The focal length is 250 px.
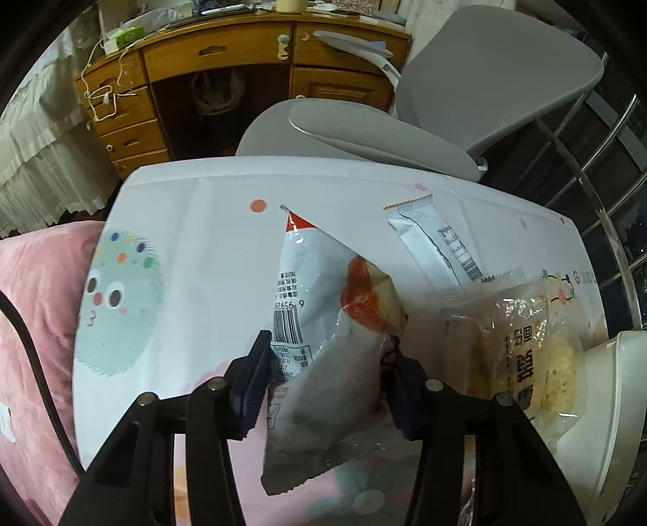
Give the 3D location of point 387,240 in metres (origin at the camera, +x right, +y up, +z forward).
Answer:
(0.050, 0.026, 0.184)

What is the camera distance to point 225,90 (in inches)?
34.57

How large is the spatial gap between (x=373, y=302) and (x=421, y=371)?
34mm

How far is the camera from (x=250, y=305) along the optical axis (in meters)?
0.152

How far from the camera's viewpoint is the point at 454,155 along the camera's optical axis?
23.9 cm

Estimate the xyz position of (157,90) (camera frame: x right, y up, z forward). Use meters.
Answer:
(-0.596, 0.667, 0.563)

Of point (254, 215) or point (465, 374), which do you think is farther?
point (254, 215)

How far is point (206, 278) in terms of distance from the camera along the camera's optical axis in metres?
0.156

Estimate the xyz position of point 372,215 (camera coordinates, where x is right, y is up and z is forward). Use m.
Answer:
(0.040, 0.046, 0.191)

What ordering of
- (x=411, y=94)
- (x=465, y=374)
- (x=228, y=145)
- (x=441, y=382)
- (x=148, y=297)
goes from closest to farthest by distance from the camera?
(x=441, y=382)
(x=465, y=374)
(x=148, y=297)
(x=411, y=94)
(x=228, y=145)

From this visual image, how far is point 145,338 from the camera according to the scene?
0.437 feet

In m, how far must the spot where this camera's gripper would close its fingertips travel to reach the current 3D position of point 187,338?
0.086

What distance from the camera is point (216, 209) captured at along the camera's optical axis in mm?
178

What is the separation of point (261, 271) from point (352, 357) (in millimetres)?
98

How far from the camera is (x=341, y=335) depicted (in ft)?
0.283

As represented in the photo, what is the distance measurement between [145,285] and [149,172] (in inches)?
4.99

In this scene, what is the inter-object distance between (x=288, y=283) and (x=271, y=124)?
1.941 ft

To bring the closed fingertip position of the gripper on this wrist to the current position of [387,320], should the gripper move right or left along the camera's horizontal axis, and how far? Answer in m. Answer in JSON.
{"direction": "right", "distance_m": 0.025}

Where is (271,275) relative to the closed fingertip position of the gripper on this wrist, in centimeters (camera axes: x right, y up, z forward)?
(-3.3, 3.4, 3.1)

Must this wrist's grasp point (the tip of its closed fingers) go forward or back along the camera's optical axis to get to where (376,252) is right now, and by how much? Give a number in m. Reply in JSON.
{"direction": "forward", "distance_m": 0.048}

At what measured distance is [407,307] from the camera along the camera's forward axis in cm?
16.3

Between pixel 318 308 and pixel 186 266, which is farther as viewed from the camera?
pixel 186 266

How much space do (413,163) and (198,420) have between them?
262 mm

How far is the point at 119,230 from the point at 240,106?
3.715 ft

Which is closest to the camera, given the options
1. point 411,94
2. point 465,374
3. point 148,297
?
point 465,374

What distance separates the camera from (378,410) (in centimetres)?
9.3

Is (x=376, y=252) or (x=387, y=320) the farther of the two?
(x=376, y=252)
